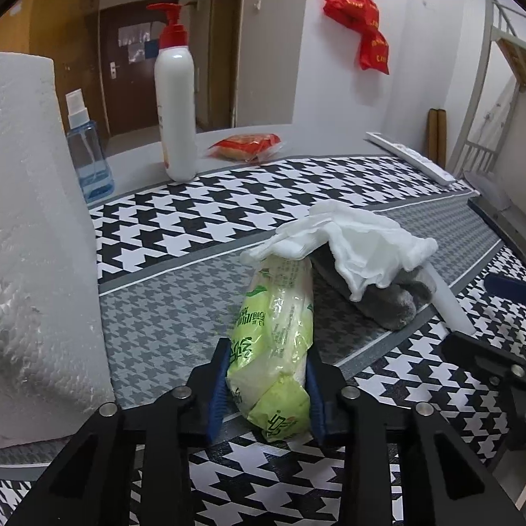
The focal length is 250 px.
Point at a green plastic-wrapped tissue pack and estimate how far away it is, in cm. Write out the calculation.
Location: (273, 330)
Endpoints: (231, 346), (307, 349)
Size in pixels = √((307 - 231)² + (349 - 346)²) = 76 px
Physical size ≈ 3.1 cm
Distance from the camera = focal length · physical size / size in pixels = 250 · 3.1 / 76 = 10.2 cm
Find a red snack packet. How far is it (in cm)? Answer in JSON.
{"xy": [248, 148], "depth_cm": 26.6}
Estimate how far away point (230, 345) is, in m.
0.106
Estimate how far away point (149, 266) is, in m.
0.165
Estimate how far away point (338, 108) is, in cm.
115.9
